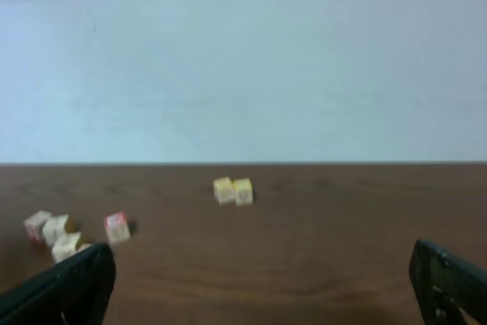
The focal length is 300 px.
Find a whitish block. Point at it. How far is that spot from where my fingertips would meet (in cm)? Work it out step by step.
Where the fingertips would meet: at (255, 267), depth ≈ 9.5 cm
Whitish block: at (35, 221), depth ≈ 46.3 cm
Forward = object depth - fingertip depth = 46.3 - 9.5 = 36.8 cm
Right of the fingertips ≈ -34.3 cm
Down from the fingertips ≈ 6.6 cm
Straight-line distance = √(forward² + right² + down²) = √(36.8² + (-34.3)² + 6.6²) = 50.7 cm
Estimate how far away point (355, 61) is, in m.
0.546
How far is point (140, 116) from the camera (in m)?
0.621
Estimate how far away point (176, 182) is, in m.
0.604
